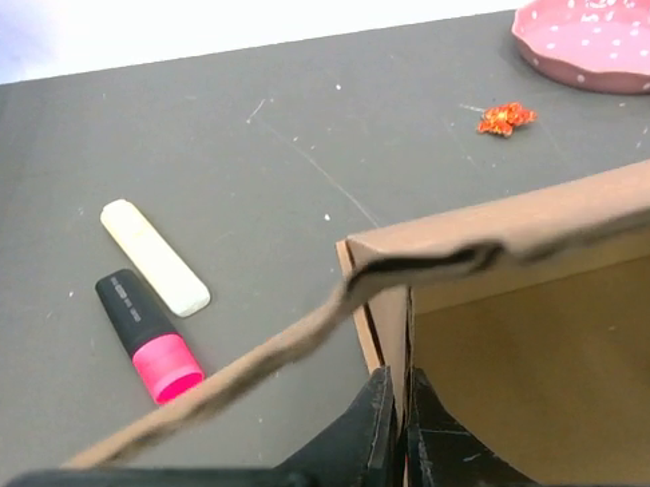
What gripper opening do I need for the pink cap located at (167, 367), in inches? Roughly 1.0 inches
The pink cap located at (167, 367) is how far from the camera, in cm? Roughly 26.4 centimetres
